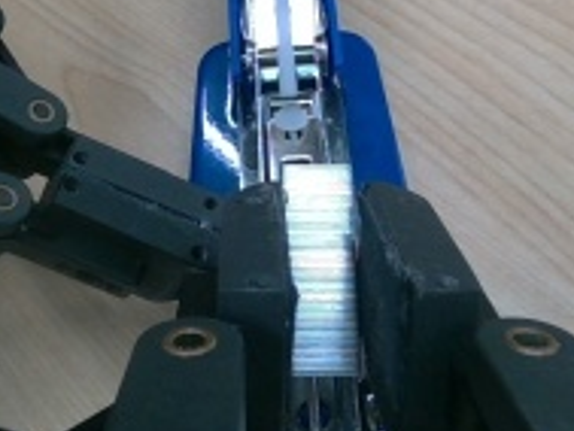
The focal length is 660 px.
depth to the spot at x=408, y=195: 9.2 centimeters
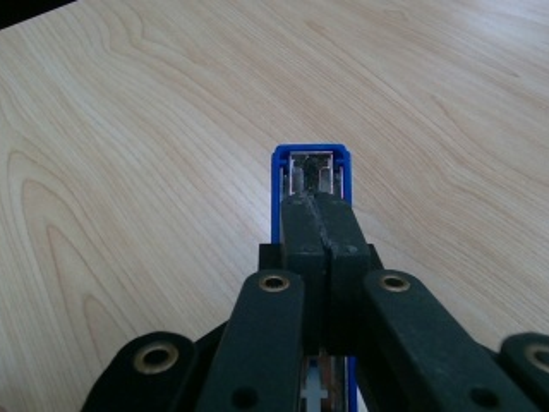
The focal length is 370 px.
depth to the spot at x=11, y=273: 18.3 centimeters
